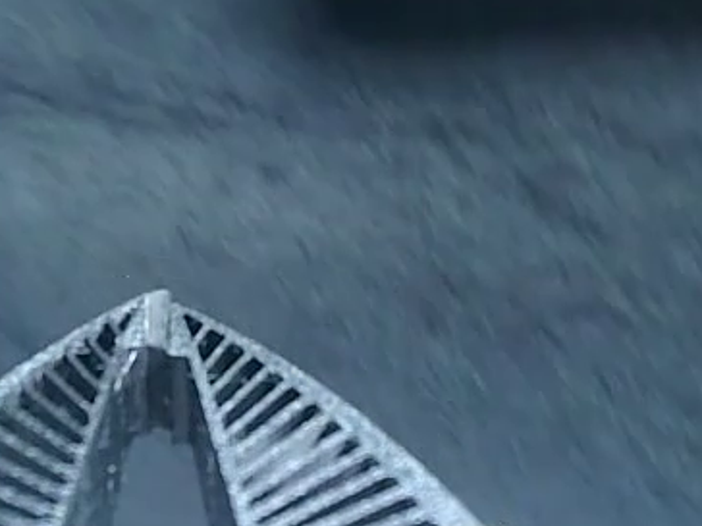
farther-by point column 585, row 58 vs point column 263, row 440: 127 mm
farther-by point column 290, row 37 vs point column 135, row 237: 28 mm
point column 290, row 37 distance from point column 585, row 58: 74 mm
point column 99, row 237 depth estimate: 179 mm
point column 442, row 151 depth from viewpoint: 204 mm
